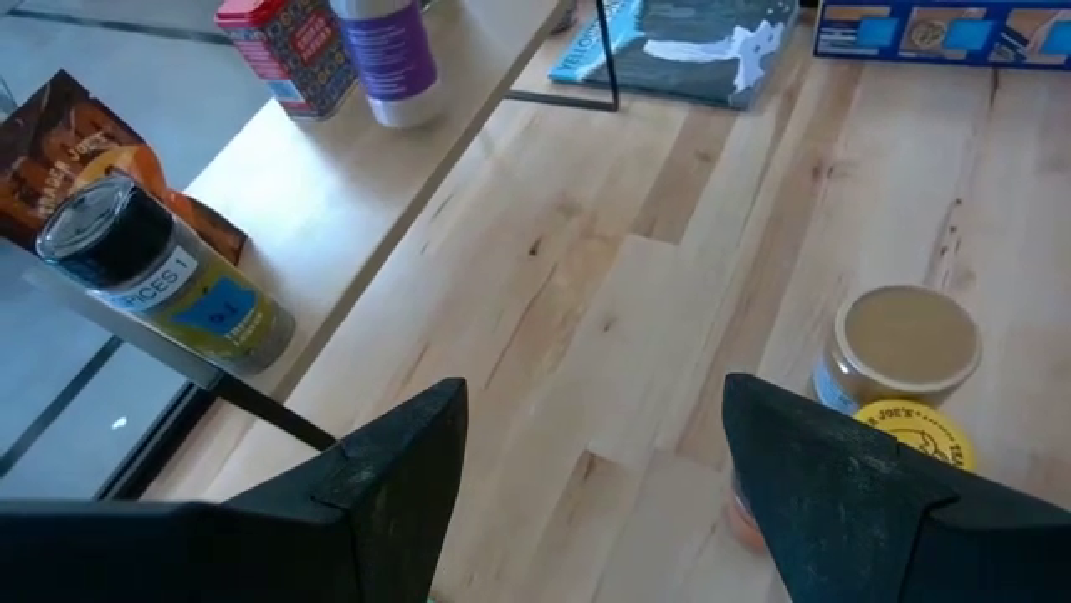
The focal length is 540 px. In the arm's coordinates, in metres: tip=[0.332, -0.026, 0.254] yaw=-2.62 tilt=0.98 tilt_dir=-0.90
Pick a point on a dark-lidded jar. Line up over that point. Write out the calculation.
Dark-lidded jar: pixel (117, 242)
Spot straight below the gripper: (657, 589)
Gap right in the picture: about -0.179 m
Gap up in the picture: about 0.091 m
Picture right, in the arm's axes = (cos(yaw), sin(yaw)) = (cos(-2.62), sin(-2.62)) = (-0.867, -0.498)
Picture up, in the arm's axes = (-sin(yaw), cos(yaw)) = (0.498, -0.867)
Move = gap right * picture right + gap up * picture up = -0.179 * (-0.867, -0.498) + 0.091 * (0.498, -0.867) = (0.201, 0.010) m
Target = tip + move = (0.332, -0.026) + (0.201, 0.010) = (0.533, -0.016) m
Length of the move = sqrt(0.201^2 + 0.010^2) = 0.201 m
Lined up to begin with (within 0.02 m)? 0.201 >= 0.02, so no
